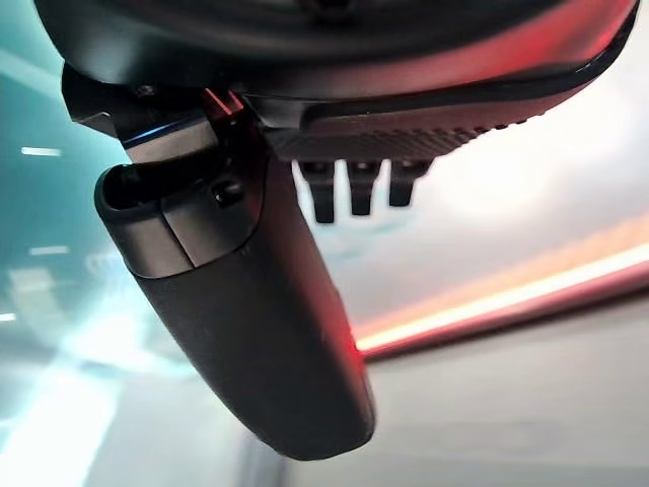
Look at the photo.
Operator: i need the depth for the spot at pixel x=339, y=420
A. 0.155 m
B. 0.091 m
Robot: B
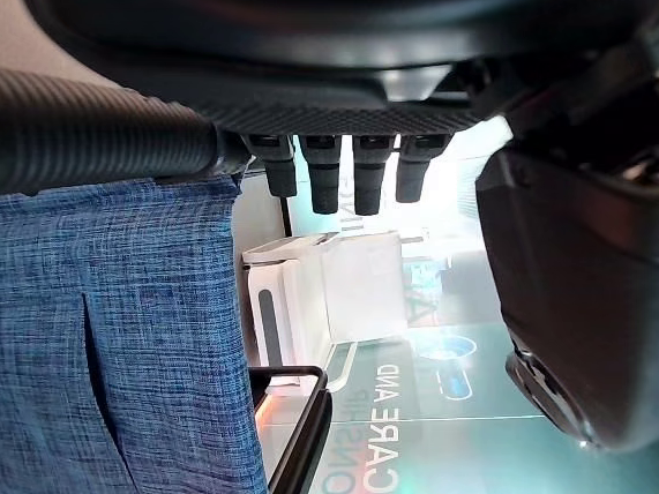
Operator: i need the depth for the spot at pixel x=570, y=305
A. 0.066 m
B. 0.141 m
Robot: A
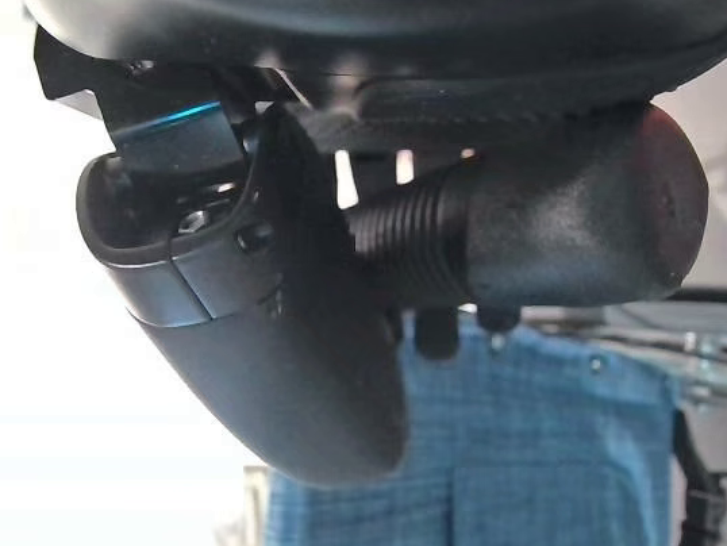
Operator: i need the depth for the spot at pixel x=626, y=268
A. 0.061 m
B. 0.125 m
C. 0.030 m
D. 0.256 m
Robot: A
